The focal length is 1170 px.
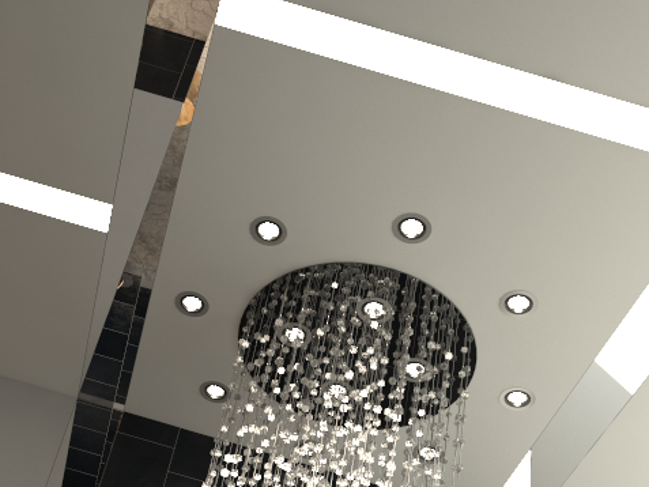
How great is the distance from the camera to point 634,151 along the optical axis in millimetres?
5473

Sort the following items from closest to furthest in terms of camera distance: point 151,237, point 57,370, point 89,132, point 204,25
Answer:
point 204,25 < point 89,132 < point 151,237 < point 57,370

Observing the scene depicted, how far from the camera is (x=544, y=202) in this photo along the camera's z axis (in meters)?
5.71

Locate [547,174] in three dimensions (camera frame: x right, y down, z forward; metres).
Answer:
(1.00, -0.29, 5.61)

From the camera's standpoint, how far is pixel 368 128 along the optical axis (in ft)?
18.2

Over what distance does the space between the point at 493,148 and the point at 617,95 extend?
57 cm

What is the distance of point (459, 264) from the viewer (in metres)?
6.02

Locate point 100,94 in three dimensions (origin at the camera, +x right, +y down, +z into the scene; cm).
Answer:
(-106, -70, 561)

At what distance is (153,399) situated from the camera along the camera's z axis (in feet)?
23.0

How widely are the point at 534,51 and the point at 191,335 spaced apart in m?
2.49

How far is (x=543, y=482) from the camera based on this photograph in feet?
23.1

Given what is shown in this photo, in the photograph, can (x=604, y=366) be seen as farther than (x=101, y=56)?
Yes

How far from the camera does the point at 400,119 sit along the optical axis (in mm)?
5506

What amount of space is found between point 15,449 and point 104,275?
1.25m

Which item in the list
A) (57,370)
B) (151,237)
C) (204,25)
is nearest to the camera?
(204,25)

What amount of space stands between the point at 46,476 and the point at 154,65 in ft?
8.46

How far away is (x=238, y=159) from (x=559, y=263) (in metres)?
1.64

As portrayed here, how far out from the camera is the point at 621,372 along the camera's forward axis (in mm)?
6361

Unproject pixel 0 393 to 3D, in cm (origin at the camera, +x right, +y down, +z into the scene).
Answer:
(-197, 90, 697)

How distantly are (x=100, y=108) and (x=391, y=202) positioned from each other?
146 centimetres

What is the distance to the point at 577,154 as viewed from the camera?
5.52 metres

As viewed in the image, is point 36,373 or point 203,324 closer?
point 203,324

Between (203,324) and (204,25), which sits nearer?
(204,25)
